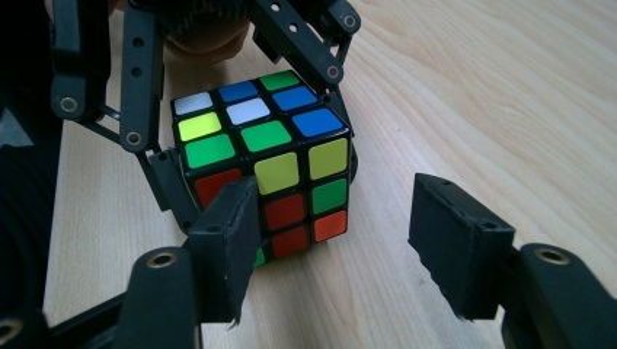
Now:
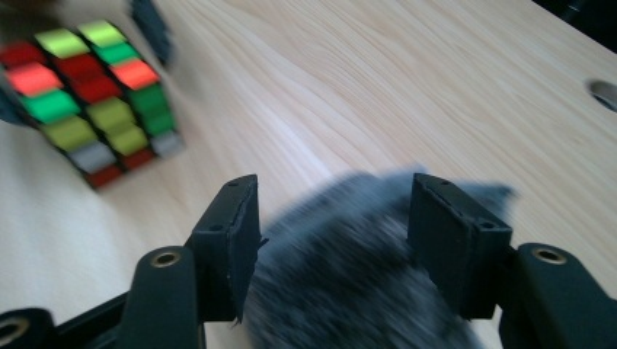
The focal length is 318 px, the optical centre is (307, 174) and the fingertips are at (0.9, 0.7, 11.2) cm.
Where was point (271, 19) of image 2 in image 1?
[446, 70]
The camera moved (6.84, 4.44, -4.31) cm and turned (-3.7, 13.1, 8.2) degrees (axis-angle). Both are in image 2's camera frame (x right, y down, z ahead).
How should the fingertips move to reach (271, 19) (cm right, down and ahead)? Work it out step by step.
Same point in image 1: (446, 70)
Lens distortion: small
Corrected for the turn = (446, 70) rotated by (3.7, -13.1, -8.2) degrees = (352, 41)
Shift in x = 352 - 271 = 81 px
Pixels from centre = 352 - 307 = 45 px
Depth = (focal length * move right - pixels from centre * move ahead) / shift = (318 * 6.84 - 45 * (-4.31)) / 81 = (2175.12 - (-193.95)) / 81 = 2369.07 / 81 = 29.2 cm
Right of the camera = (x - centre x) * depth / focal length = (271 - 307) * 29.2 / 318 = -3.3 cm
Down from the camera = (y - centre y) * depth / focal length = (19 - 174) * 29.2 / 318 = -14.2 cm
Offset = (right, down, depth) - fingertips = (-3.3, -14.2, 29.2) - (0.9, 0.7, 11.2) = (-4.2, -14.9, 18.0) cm
If I closed now, would that point be between the fingertips? no
